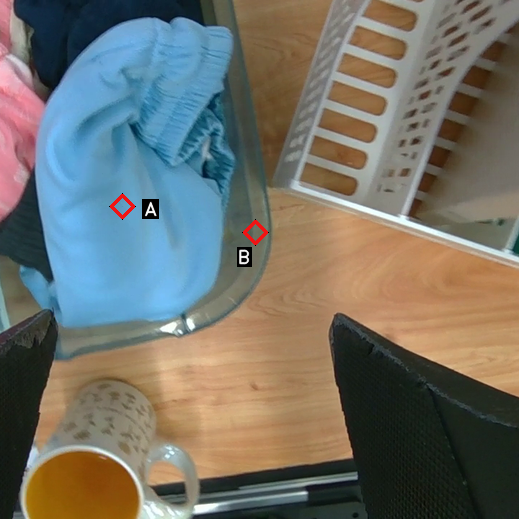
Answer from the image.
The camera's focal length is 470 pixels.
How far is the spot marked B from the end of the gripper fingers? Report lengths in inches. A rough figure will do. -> 8 in
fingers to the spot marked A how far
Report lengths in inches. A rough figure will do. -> 5 in
